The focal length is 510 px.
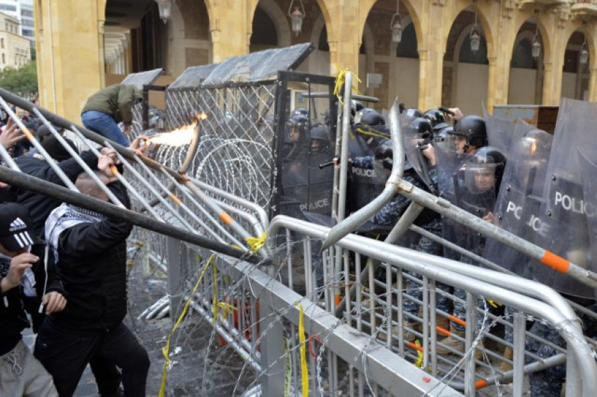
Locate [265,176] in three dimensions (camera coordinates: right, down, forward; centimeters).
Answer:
(-27, -18, 410)

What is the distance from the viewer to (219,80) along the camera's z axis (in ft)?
16.8

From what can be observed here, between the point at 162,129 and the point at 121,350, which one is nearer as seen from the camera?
the point at 121,350

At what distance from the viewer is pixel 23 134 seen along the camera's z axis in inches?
125

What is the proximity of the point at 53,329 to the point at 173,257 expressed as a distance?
5.33ft

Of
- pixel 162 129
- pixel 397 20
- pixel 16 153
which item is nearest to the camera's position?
pixel 162 129

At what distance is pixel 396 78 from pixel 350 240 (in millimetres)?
20601

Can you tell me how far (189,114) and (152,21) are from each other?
611 inches

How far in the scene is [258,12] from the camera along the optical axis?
18.7 m

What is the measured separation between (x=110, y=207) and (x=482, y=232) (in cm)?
144

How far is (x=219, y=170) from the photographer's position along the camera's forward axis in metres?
4.26

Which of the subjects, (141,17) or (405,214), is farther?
(141,17)

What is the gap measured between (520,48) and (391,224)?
89.2 feet

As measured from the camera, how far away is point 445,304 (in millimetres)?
3996

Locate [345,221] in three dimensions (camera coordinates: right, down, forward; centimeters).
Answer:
(15, 7, 159)

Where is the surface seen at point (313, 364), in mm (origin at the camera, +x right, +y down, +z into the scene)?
(71, 791, 2410)

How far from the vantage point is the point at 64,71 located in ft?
41.2

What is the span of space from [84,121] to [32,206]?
287cm

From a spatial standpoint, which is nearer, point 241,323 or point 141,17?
point 241,323

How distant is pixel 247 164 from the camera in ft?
13.8

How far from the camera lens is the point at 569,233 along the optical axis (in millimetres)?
2125

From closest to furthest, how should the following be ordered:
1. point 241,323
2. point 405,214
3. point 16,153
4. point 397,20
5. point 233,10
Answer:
point 405,214, point 241,323, point 16,153, point 233,10, point 397,20

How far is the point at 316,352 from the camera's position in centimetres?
253
